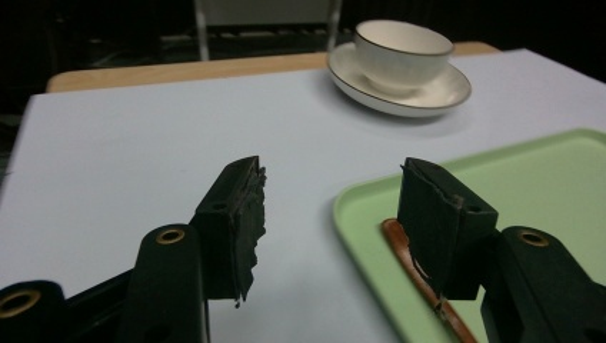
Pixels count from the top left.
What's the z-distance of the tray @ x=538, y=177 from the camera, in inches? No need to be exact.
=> 12 inches
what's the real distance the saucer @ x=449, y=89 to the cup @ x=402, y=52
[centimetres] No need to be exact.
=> 11 centimetres
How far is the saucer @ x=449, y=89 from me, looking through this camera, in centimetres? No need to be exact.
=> 39 centimetres
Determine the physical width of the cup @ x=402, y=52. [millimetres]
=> 97 millimetres
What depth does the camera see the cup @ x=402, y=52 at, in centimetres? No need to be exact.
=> 32 centimetres
